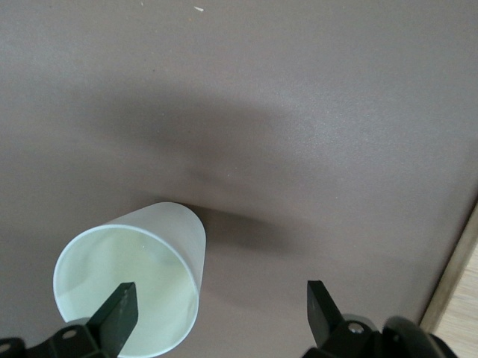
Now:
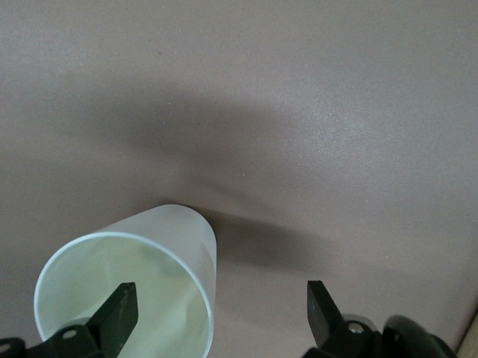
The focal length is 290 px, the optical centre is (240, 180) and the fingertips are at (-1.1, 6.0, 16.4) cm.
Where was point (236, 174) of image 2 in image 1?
[229, 168]
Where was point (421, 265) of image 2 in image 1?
[391, 247]
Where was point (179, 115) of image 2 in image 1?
[175, 114]
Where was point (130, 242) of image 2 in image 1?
[133, 233]
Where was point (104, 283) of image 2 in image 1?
[110, 270]
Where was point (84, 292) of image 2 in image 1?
[93, 278]
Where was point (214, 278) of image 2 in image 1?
[202, 268]
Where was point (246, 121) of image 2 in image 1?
[240, 118]
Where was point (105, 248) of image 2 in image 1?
[112, 239]
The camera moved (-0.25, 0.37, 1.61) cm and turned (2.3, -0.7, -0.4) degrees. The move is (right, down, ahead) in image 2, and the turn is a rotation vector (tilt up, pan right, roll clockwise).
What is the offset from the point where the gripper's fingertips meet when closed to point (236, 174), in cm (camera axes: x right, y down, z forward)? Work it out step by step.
In image 1: (229, 168)
Lens distortion: small
Corrected for the turn = (229, 168) rotated by (-2.3, 0.7, 0.4) degrees = (233, 180)
Shift in y = 180 − 174 = 6 px, too small to triangulate
Depth ≈ 18.5 cm
Right of the camera = (x − centre x) × depth ÷ focal length = (236 − 240) × 18.5 ÷ 290 = -0.3 cm
Down from the camera = (y − centre y) × depth ÷ focal length = (174 − 180) × 18.5 ÷ 290 = -0.4 cm
From the fingertips = (right, down, depth) − fingertips = (-0.3, -0.4, 18.5) − (-1.1, 6.0, 16.4) = (0.8, -6.4, 2.1) cm
Between the fingers? no
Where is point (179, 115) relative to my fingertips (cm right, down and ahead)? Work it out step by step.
In image 1: (175, 114)
Lens distortion: small, but the parallax is too slight for a reliable depth
Depth ≈ 18.1 cm
Right of the camera = (x − centre x) × depth ÷ focal length = (179 − 240) × 18.1 ÷ 290 = -3.8 cm
Down from the camera = (y − centre y) × depth ÷ focal length = (115 − 180) × 18.1 ÷ 290 = -4.1 cm
From the fingertips = (right, down, depth) − fingertips = (-3.8, -4.1, 18.1) − (-1.1, 6.0, 16.4) = (-2.7, -10.1, 1.7) cm
Between the fingers? no
